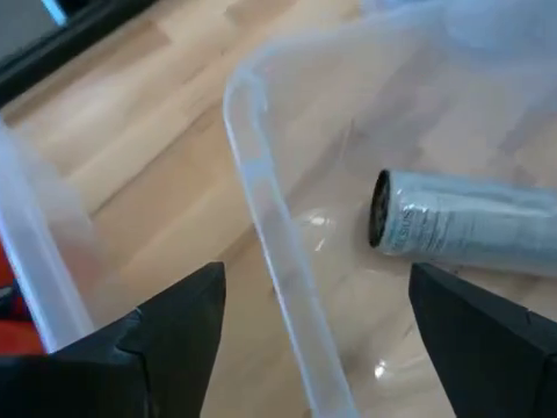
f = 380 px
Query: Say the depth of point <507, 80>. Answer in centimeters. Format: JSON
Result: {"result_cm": 33.2}
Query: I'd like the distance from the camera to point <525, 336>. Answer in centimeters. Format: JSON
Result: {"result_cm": 6.3}
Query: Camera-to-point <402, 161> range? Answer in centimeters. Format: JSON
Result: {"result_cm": 30.4}
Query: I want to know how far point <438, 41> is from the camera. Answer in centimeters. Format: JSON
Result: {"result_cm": 34.9}
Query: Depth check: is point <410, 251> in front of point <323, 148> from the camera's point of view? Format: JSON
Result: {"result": true}
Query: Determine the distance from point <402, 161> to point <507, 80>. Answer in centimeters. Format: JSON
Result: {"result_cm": 13.3}
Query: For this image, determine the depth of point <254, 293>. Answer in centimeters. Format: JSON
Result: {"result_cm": 26.8}
